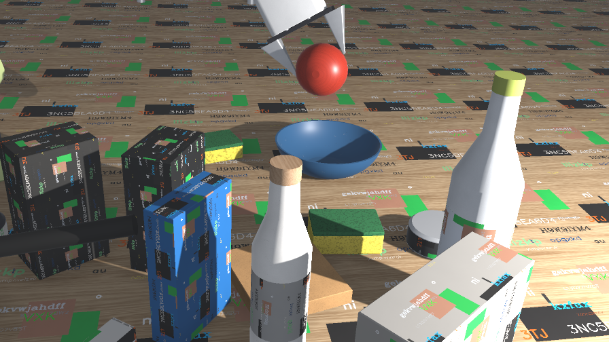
Question: depth of the box seen at <189, 256>
Answer: Somewhere near 631 mm.

Question: What is the distance between the bowl seen at <329, 147> and the spot at <276, 127>, measured point to point?
Answer: Around 146 mm, point to point.

Question: Checking: how far is the spot at <276, 127> from my camera right now?
Answer: Roughly 1220 mm.

Question: The spot at <287, 315> closer than the bowl seen at <329, 147>? (Y/N)
Answer: Y

Question: Looking at this photo, what's the depth of the spot at <96, 283>?
Answer: The spot at <96, 283> sits about 760 mm away.

